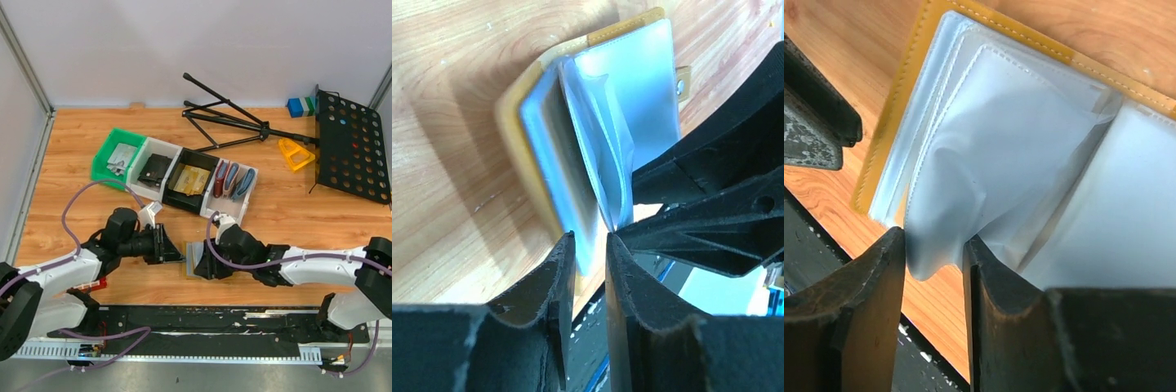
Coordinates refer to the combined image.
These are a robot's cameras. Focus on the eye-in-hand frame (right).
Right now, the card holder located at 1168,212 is 8.7 centimetres from the gripper tips.
